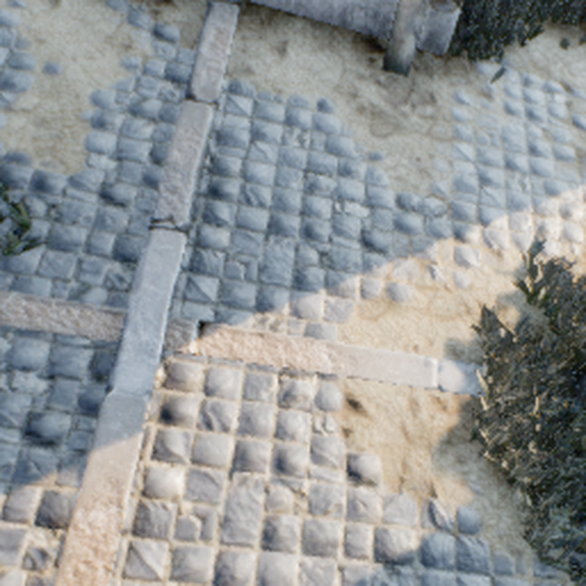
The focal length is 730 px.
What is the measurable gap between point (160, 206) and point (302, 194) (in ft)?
3.70

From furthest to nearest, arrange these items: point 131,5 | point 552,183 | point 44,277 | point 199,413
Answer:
point 131,5, point 552,183, point 44,277, point 199,413

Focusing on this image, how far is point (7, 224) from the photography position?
5577 mm

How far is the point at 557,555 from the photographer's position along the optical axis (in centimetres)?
445

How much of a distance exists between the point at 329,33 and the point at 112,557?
537cm

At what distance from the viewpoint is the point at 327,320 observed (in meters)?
5.40

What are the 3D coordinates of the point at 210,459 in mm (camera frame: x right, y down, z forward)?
(-504, 1081, 4628)

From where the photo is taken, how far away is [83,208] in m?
5.75

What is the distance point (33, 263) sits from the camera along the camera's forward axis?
212 inches

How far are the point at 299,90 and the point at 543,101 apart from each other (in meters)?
2.45

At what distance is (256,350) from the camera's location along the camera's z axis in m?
5.16

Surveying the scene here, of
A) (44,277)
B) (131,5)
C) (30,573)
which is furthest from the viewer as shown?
(131,5)

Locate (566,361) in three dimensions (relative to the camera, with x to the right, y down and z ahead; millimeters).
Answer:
(1999, 508, 5085)

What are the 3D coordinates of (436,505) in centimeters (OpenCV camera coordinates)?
(95, 141, 459)

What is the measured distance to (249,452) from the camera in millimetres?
4682

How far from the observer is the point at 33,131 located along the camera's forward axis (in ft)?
20.2

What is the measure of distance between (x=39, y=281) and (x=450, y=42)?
182 inches

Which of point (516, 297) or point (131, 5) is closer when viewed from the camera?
point (516, 297)

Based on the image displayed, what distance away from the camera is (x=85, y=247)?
554 cm

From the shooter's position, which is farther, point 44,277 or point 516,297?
point 516,297

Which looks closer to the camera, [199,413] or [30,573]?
[30,573]

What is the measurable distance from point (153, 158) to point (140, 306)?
4.88 ft

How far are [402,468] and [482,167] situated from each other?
3128 mm
